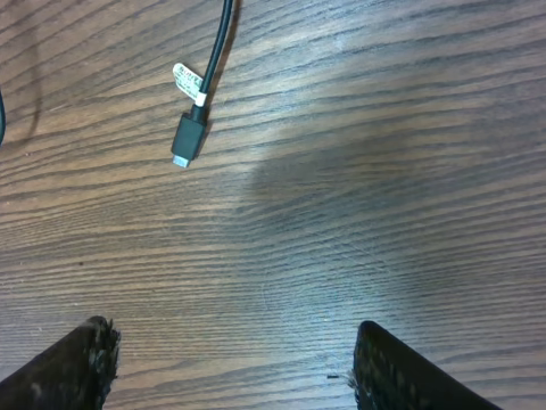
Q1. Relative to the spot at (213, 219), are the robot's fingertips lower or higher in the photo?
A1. Lower

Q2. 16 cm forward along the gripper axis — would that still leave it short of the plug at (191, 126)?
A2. No

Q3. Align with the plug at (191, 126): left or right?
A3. Left

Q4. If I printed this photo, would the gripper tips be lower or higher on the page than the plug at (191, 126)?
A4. Lower

